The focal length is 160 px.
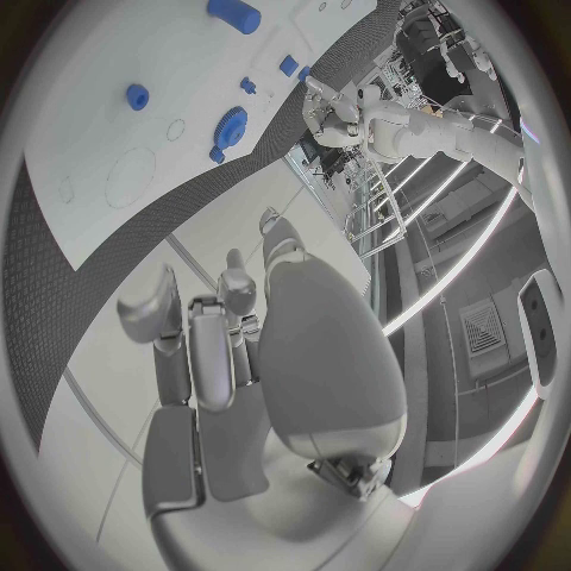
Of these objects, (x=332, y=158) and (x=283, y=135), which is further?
(x=332, y=158)

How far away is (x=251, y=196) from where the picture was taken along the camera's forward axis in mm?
1121

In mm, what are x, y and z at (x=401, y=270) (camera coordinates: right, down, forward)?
(2381, -238, 2652)

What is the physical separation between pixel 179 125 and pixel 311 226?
1.262 m

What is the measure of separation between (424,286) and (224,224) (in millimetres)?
3310

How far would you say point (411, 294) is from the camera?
2.269m

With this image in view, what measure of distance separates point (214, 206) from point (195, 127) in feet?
2.998

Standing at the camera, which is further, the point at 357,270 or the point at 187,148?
the point at 357,270

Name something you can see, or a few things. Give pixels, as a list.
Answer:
- board (108, 143)

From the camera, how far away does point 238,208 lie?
1070 millimetres

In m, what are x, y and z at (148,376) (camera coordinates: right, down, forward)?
(-1.040, 0.570, 0.933)

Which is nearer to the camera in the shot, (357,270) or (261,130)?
(261,130)

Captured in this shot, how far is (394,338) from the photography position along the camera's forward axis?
225.5cm

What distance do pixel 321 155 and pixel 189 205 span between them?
189.6cm

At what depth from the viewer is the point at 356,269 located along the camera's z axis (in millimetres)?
1442

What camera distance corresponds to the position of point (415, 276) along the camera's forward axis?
2.339 metres

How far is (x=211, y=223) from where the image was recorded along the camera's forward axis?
953 mm

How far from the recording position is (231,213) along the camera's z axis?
3.409 feet
